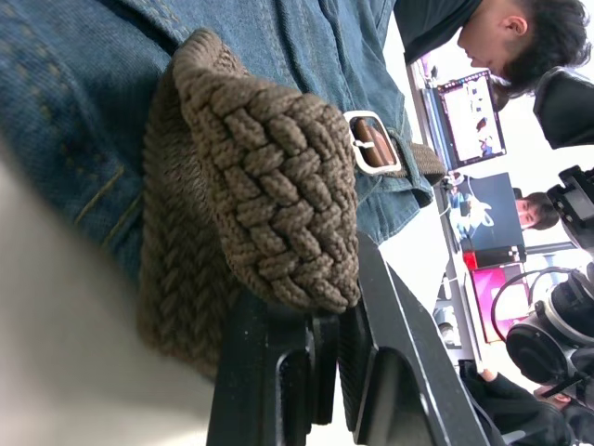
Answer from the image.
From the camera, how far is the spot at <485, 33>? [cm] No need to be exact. About 91 centimetres.
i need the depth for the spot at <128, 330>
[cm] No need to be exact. About 8 centimetres.
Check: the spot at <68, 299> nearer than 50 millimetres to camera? No.
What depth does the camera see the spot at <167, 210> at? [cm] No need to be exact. About 8 centimetres.
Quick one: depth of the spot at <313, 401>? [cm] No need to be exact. About 6 centimetres.
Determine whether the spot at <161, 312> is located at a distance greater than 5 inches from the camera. No.
